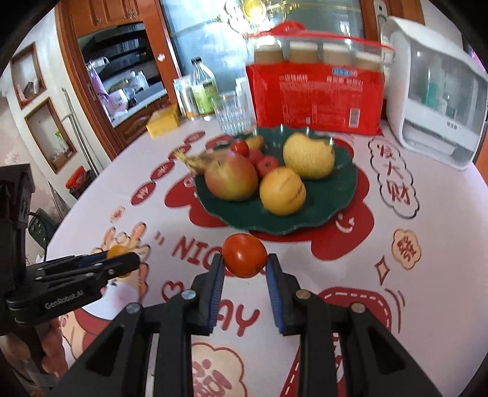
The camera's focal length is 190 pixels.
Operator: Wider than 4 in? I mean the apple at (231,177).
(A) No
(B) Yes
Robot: A
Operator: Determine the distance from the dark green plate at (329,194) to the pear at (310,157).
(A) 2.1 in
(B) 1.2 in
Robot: A
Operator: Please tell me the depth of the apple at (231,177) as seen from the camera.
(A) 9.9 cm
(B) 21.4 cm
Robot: B
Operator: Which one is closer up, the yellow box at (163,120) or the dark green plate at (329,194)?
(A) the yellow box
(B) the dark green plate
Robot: B
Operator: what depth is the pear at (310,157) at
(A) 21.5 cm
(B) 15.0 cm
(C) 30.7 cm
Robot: A
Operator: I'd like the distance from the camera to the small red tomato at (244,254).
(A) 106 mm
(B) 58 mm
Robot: A
